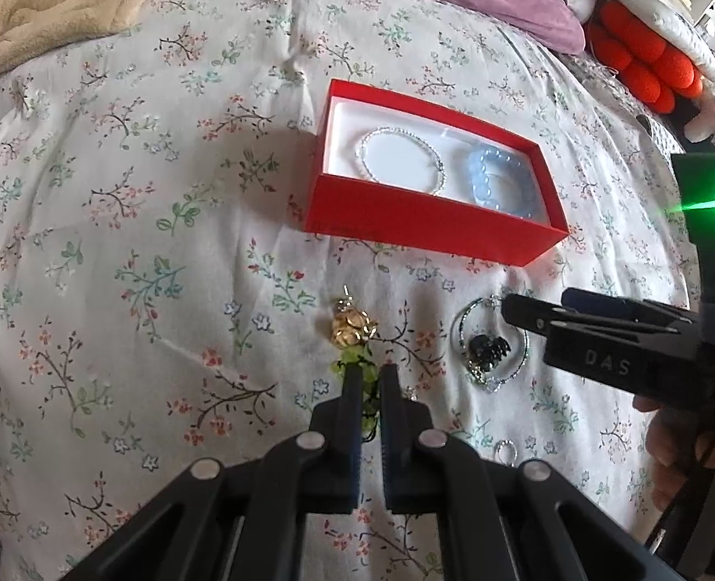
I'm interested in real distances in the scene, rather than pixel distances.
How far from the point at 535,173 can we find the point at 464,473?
10.07 inches

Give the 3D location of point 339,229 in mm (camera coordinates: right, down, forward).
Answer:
(-12, -38, 210)

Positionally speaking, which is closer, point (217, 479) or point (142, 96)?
point (217, 479)

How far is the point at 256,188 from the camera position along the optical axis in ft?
0.70

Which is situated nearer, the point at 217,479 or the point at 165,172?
the point at 217,479

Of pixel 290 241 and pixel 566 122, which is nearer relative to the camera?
pixel 290 241

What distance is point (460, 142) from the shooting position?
0.760 feet

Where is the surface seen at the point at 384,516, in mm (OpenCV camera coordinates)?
(14, 123, 154)

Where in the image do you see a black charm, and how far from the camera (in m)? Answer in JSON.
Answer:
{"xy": [488, 348], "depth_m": 0.209}

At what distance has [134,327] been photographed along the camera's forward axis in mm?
159

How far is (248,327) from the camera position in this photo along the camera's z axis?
175 mm

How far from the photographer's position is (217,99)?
22.7cm

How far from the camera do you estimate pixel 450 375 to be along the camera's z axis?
7.76 inches

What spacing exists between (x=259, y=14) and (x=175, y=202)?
245mm

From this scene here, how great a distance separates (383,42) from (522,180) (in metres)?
0.22

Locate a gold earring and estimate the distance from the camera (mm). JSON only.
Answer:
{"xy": [352, 326], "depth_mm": 190}

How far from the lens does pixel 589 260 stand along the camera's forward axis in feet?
0.90

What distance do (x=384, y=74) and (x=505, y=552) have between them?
1.207 ft

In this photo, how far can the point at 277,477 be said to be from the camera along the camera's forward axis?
6.6 cm
